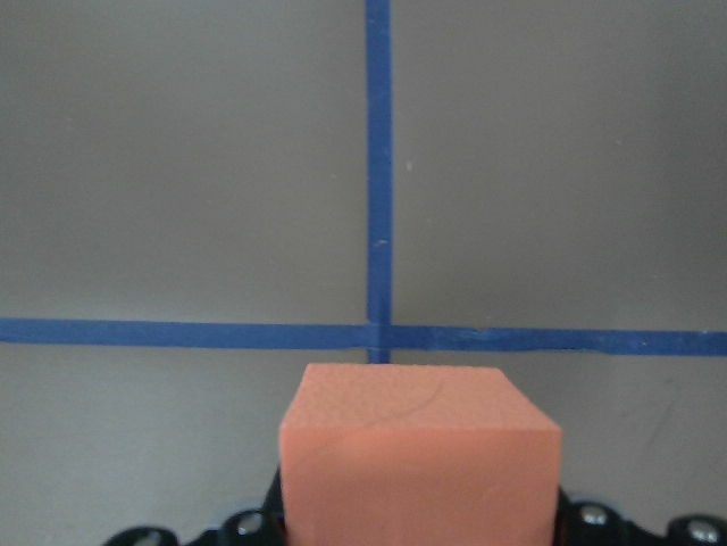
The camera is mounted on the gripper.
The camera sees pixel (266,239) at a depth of 21 centimeters.
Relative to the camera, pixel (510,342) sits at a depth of 21 centimeters.
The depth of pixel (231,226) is 21 centimeters.
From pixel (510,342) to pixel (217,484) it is 13 centimeters.
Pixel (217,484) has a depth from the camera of 21 centimeters.
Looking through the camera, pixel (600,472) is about 21 centimeters away.
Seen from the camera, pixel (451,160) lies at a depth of 21 centimeters.
